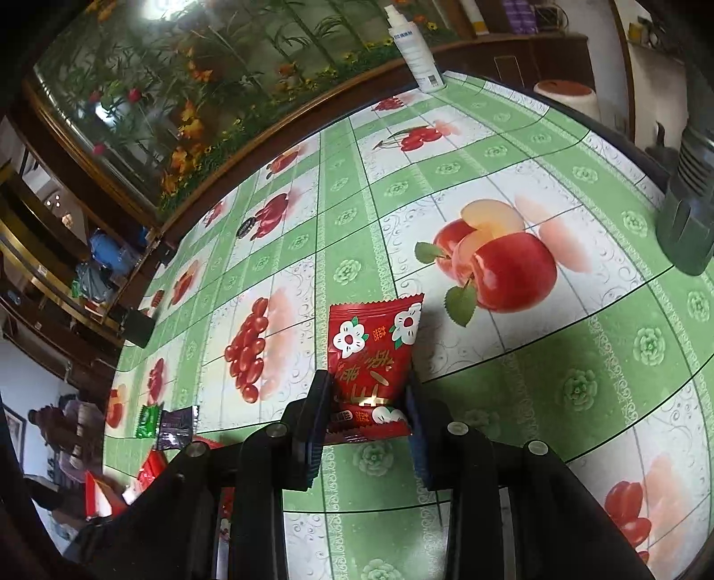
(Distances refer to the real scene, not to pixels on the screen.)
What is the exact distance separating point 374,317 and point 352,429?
0.167 ft

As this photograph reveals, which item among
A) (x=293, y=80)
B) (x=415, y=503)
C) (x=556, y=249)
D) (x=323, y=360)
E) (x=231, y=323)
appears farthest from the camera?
(x=293, y=80)

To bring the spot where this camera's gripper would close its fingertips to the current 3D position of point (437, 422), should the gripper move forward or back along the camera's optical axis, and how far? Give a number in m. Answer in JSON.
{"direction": "back", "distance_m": 0.047}

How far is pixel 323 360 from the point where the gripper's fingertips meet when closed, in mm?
44

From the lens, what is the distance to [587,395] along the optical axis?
0.279ft

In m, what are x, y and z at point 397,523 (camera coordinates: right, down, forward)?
(0.015, 0.098, 0.096)

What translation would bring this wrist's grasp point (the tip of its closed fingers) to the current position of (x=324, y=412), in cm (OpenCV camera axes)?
(-1.6, 0.2, -3.5)

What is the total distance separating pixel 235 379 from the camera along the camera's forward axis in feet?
0.636

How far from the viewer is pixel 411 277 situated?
0.539 ft

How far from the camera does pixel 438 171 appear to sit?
209mm

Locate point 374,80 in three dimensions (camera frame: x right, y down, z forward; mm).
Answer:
(40, -885, 802)

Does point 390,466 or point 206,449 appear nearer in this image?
point 206,449

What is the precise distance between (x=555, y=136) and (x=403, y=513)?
29.8 centimetres

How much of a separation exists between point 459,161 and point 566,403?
7.98 inches

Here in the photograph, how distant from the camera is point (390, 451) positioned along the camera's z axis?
11.7 cm

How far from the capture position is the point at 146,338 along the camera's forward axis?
1.163ft

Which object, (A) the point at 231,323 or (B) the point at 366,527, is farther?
(A) the point at 231,323

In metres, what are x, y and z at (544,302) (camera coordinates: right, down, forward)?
(0.090, -0.002, 0.116)

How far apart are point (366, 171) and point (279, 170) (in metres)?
0.236

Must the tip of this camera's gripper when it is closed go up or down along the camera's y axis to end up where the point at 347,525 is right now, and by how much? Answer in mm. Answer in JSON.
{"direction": "down", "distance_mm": 71}

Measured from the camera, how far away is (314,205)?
27.7cm

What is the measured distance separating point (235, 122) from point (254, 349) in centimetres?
120.7

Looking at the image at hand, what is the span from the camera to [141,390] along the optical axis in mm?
292

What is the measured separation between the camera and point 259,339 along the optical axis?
20.4cm

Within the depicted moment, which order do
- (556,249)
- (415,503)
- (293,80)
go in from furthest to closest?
1. (293,80)
2. (556,249)
3. (415,503)

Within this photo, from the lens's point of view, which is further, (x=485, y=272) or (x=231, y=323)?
(x=231, y=323)

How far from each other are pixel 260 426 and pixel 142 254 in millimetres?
1620
